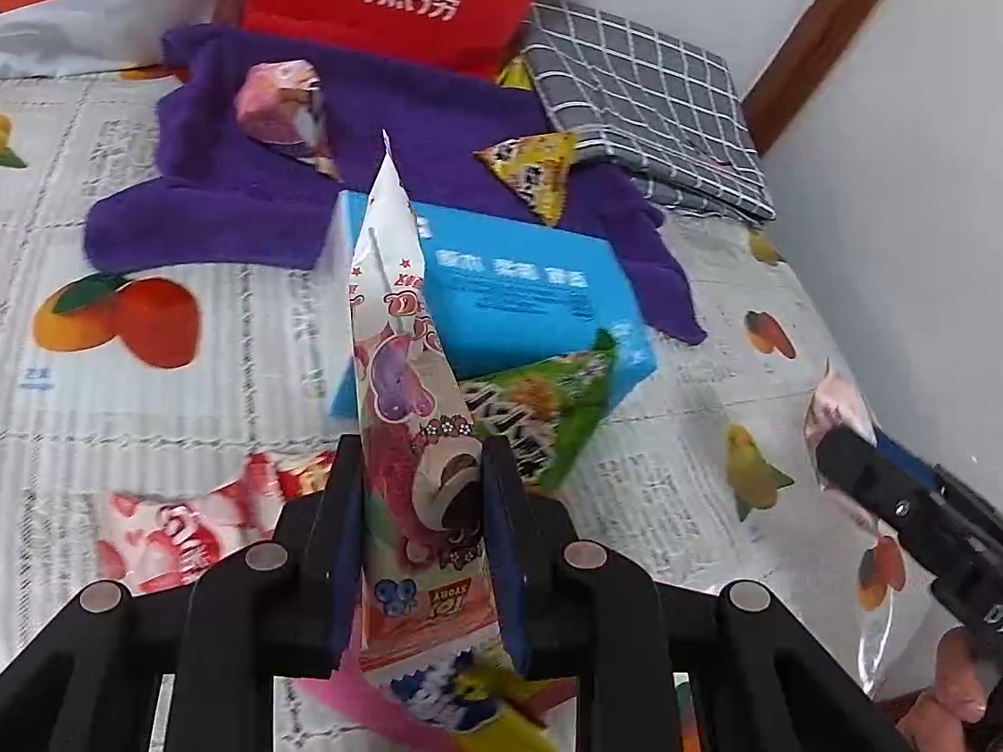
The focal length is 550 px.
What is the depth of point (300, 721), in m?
0.15
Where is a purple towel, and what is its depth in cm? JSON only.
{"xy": [216, 218], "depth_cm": 24.8}
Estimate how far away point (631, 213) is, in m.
0.40
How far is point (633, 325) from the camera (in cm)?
26.1
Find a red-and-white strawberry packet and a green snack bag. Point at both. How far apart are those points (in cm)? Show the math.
Red-and-white strawberry packet: at (180, 518), depth: about 17.1 cm
Green snack bag: at (543, 413), depth: about 20.1 cm
Offset across the image: about 13.5 cm
Depth offset = 20.1 - 17.1 = 3.0 cm
Distance = sqrt(offset across the image^2 + depth offset^2) = sqrt(13.5^2 + 3.0^2) = 13.8 cm
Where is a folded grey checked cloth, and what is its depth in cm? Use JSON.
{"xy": [646, 103], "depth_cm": 50.9}
